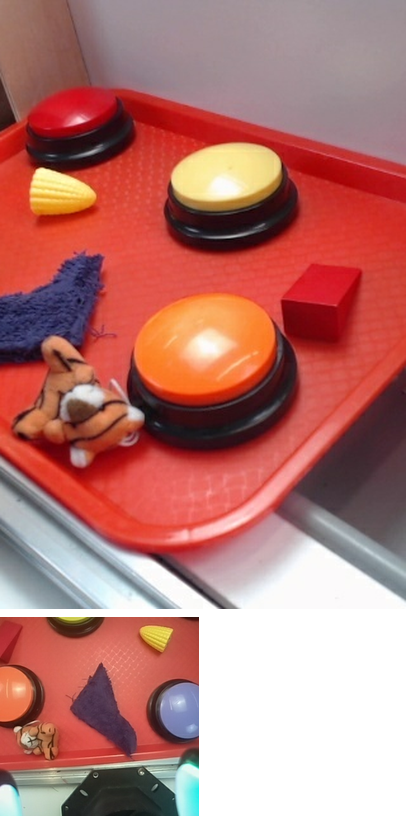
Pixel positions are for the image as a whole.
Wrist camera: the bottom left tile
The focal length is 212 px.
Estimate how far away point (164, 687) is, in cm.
29.1
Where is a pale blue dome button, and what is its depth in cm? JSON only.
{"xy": [183, 710], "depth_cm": 27.2}
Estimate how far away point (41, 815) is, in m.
0.307
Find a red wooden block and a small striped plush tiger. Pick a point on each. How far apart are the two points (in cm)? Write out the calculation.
Red wooden block: pixel (3, 640), depth ≈ 30.9 cm
Small striped plush tiger: pixel (39, 738), depth ≈ 28.3 cm
Difference across the image ≈ 15.5 cm
Depth difference = 30.9 − 28.3 = 2.6 cm
Total distance = √(difference across the image² + depth difference²) = √(15.5² + 2.6²) = 15.7 cm
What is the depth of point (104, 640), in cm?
31.5
